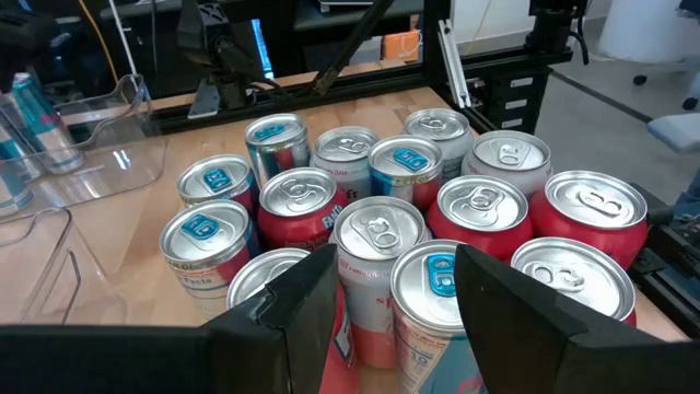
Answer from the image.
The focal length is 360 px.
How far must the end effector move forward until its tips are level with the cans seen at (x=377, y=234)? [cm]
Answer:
9.0 centimeters
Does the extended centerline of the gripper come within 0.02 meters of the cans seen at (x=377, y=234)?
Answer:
no
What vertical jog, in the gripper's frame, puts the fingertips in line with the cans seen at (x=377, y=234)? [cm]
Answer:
3.3 centimeters down
